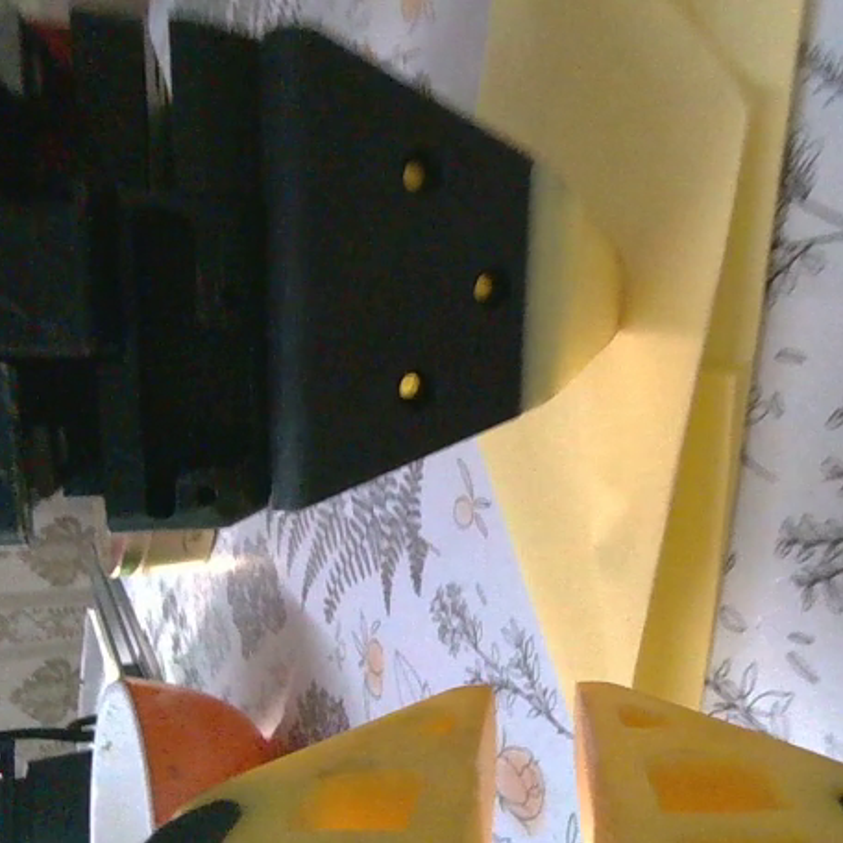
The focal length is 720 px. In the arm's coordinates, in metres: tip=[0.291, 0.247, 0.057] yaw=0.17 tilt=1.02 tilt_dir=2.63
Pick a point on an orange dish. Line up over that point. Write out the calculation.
Orange dish: pixel (163, 758)
Going straight down, the gripper lands at: (742, 673)
Error right in the image ≈ -0.180 m
Error up in the image ≈ -0.043 m
Image right, in the arm's axes = (cos(yaw), sin(yaw)) = (cos(0.17), sin(0.17)) = (0.986, 0.169)
Image up, in the arm's axes = (-sin(yaw), cos(yaw)) = (-0.169, 0.986)
Move = error right * image right + error up * image up = -0.180 * (0.986, 0.169) + (-0.043) * (-0.169, 0.986) = (-0.170, -0.073) m
New position = tip + move = (0.291, 0.247) + (-0.170, -0.073) = (0.121, 0.174) m
Length of the move = sqrt((-0.170)^2 + (-0.073)^2) = 0.185 m
Lined up to begin with (within 0.02 m)? 0.185 >= 0.02, so no
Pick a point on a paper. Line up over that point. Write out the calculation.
Paper: pixel (670, 370)
Going straight down, the gripper lands at: (742, 673)
Error right in the image ≈ -0.009 m
Error up in the image ≈ 0.053 m
Image right, in the arm's axes = (cos(yaw), sin(yaw)) = (cos(0.17), sin(0.17)) = (0.986, 0.169)
Image up, in the arm's axes = (-sin(yaw), cos(yaw)) = (-0.169, 0.986)
Move = error right * image right + error up * image up = -0.009 * (0.986, 0.169) + 0.053 * (-0.169, 0.986) = (-0.018, 0.051) m
New position = tip + move = (0.291, 0.247) + (-0.018, 0.051) = (0.273, 0.298) m
Length of the move = sqrt((-0.018)^2 + 0.051^2) = 0.054 m
Lined up to begin with (within 0.02 m)? 0.054 >= 0.02, so no
